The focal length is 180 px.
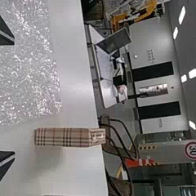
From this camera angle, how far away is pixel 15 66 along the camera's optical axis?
0.266m

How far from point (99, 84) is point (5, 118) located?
1010mm

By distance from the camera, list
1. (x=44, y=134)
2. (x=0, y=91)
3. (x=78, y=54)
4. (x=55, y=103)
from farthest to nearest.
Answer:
1. (x=78, y=54)
2. (x=55, y=103)
3. (x=44, y=134)
4. (x=0, y=91)

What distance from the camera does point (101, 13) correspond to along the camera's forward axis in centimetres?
158.5

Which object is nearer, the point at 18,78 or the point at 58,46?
the point at 18,78

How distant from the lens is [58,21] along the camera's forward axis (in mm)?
497

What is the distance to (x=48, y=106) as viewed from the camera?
1.101 ft

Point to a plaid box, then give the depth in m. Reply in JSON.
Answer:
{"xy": [68, 137], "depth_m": 0.296}

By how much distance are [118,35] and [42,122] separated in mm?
1046

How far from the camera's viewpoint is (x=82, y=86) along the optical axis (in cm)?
59.6

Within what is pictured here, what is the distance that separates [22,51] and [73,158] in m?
0.286

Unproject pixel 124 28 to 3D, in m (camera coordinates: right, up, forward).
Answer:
(0.178, 0.465, 1.191)

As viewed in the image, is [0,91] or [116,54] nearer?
[0,91]

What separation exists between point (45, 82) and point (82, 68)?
0.293m

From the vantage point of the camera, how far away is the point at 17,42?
284 millimetres

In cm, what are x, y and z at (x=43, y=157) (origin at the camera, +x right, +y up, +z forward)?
(-10.3, -11.3, 33.5)

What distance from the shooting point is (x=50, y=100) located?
0.343 metres

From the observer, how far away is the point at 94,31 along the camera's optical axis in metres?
1.355
